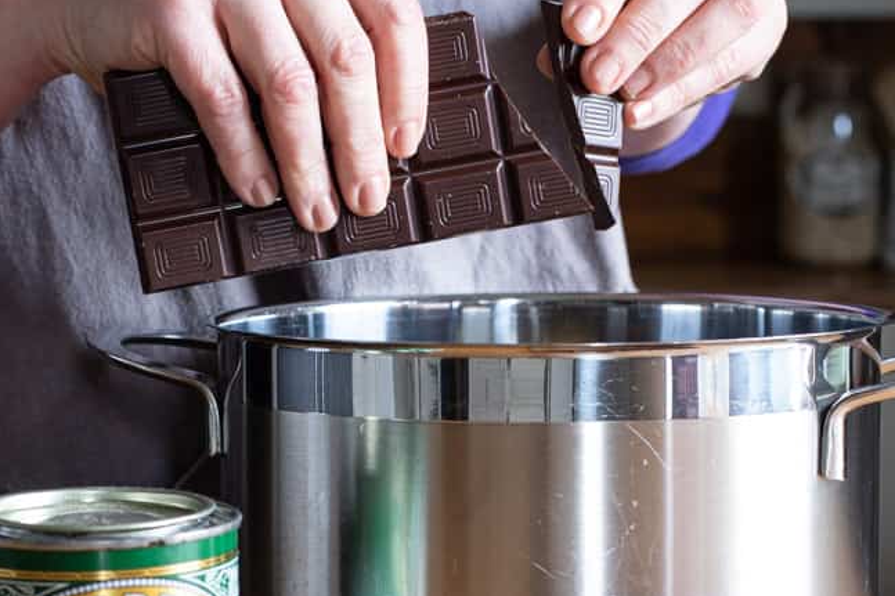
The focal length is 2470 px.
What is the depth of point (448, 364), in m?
0.708
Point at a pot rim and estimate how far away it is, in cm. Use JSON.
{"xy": [569, 347], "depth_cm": 70.0}
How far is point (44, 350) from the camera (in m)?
0.907
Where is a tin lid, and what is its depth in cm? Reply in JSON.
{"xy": [93, 512], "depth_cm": 70.1}
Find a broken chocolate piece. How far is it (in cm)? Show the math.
Location: (421, 199)
Endpoints: (130, 199), (545, 154)
Span in pixels = √((545 - 130)² + (199 - 154)²) = 417 px
Real span ≈ 13.0 cm
Distance from the camera = focal length · real span / span in pixels = 2470 · 13.0 / 417 = 77.0 cm
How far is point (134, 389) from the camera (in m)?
0.916
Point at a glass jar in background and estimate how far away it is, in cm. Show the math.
Location: (829, 169)
Endpoints: (827, 62), (833, 264)
Span in pixels = √((833 - 827)² + (264 - 62)²) = 202 px
Real span ≈ 15.0 cm
Distance from the camera = focal length · real span / span in pixels = 2470 · 15.0 / 202 = 183.4 cm
